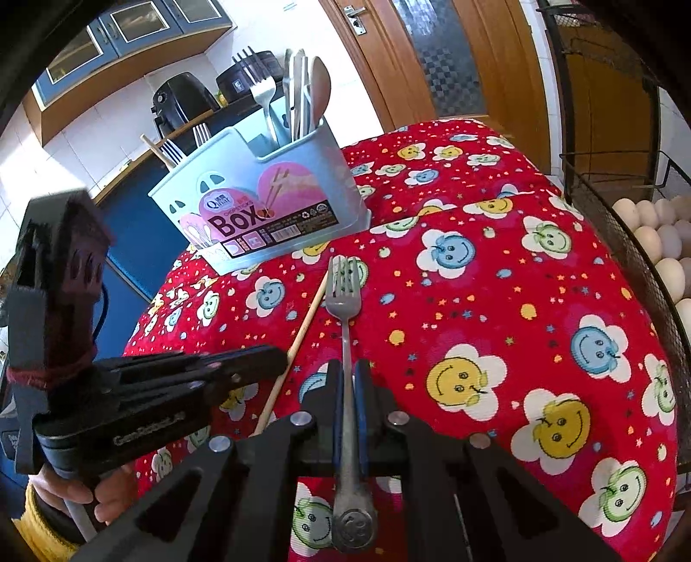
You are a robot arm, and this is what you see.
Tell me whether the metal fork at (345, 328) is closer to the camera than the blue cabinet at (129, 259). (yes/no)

yes

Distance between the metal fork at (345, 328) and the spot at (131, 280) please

approx. 68.4 centimeters

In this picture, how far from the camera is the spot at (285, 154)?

approx. 16.6 centimeters

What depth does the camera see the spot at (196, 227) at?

approx. 22.7 centimeters

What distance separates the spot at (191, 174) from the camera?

approx. 17.7 centimeters

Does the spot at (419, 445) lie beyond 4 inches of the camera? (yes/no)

no

